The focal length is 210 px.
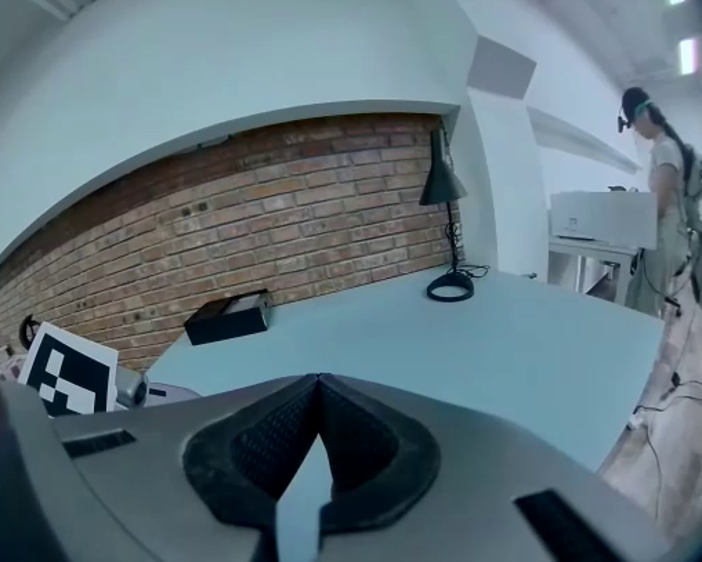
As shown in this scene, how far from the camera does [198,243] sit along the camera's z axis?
0.646 m

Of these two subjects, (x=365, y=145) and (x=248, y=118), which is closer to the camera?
(x=248, y=118)

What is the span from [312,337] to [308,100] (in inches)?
28.42

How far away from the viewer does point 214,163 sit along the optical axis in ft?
1.957

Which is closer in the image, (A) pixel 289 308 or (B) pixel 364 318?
(B) pixel 364 318

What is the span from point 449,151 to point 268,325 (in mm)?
1027

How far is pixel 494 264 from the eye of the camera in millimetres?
781

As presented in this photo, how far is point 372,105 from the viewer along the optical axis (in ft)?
1.982

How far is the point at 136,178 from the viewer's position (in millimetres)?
507

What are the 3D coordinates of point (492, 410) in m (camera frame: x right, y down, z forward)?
(0.202, 0.180, 0.244)

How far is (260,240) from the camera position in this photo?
708 millimetres

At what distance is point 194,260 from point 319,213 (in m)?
0.519

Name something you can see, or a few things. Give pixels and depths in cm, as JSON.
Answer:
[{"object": "black box", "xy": [228, 319], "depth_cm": 54.1}]

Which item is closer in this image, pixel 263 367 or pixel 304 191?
pixel 263 367

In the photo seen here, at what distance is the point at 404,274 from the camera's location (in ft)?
2.907

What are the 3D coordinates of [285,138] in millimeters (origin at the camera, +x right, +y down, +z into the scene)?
(-228, -527, 645)

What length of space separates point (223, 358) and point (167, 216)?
59.3 centimetres

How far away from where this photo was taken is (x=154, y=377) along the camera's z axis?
1.223ft
